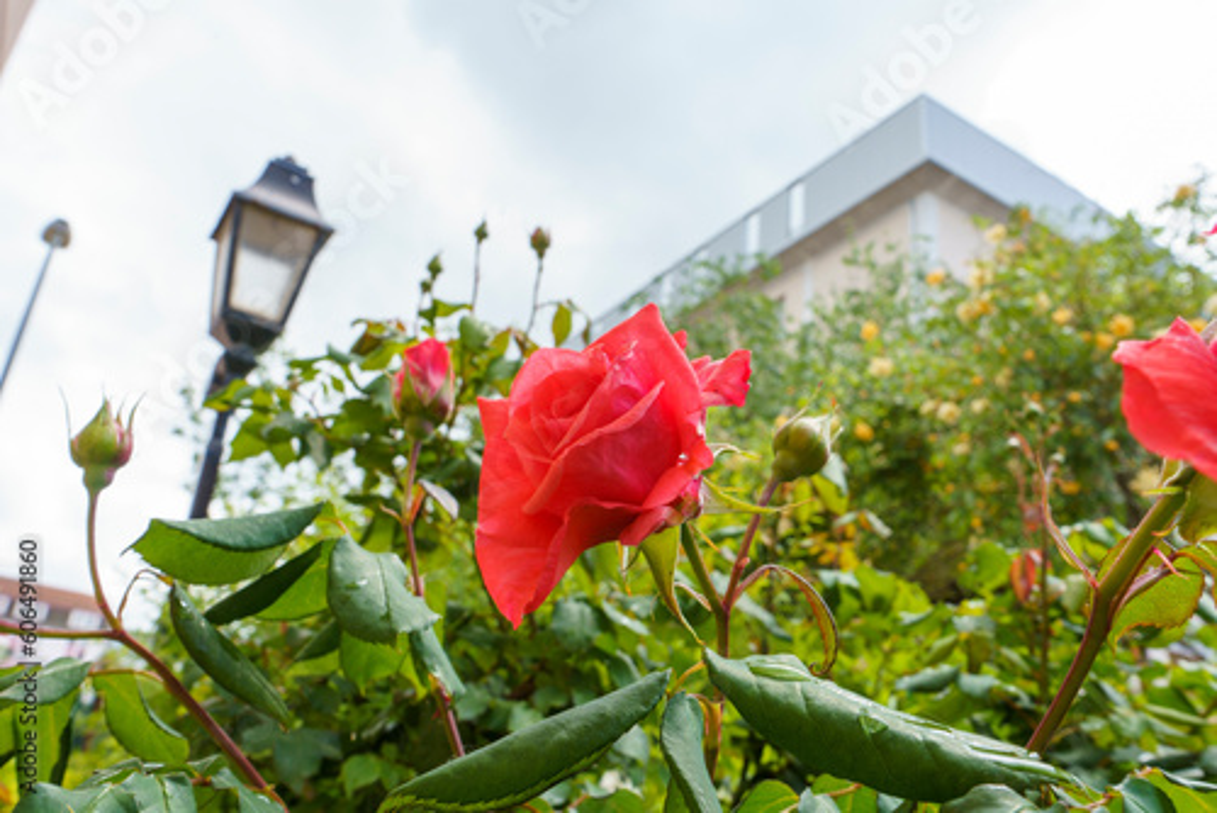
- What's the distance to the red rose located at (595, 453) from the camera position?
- ~22.0 centimetres
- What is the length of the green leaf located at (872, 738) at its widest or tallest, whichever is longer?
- ~7.5 centimetres
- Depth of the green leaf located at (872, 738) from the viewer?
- ~20.6 centimetres
